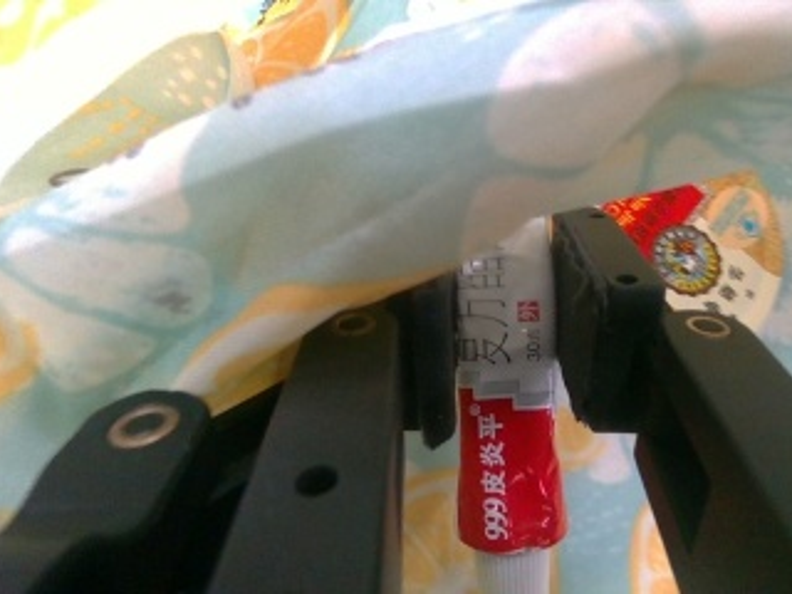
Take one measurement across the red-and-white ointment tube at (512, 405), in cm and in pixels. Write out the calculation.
Actual size: about 1.6 cm
Opposite edges: (461, 405), (553, 405)
Size in the image = 553 - 461 = 92 px
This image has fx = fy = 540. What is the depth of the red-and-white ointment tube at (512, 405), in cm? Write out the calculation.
Distance = focal length * actual size / size in the image = 540 * 1.6 / 92 = 9.4 cm
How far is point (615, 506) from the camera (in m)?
0.132
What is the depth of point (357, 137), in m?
0.062
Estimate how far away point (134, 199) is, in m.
0.064
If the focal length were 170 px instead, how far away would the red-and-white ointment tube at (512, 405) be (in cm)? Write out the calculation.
Distance = focal length * actual size / size in the image = 170 * 1.6 / 92 = 3.0 cm
